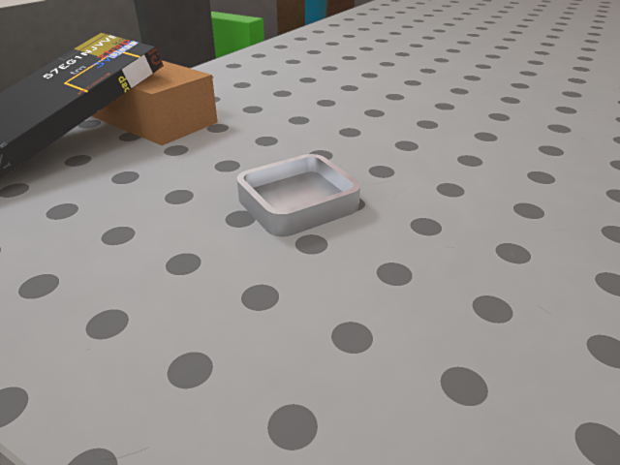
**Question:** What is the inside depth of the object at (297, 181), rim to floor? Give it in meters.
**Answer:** 0.013 metres

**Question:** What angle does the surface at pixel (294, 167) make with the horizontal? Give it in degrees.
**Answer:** 90°

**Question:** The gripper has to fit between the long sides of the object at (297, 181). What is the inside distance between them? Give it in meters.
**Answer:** 0.056 metres

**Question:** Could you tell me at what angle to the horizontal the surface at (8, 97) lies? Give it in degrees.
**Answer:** 16°

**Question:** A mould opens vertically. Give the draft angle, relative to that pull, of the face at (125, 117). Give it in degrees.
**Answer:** 0°

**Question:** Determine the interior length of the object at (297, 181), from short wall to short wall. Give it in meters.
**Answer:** 0.063 metres

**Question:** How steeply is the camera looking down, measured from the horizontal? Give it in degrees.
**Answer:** 36°

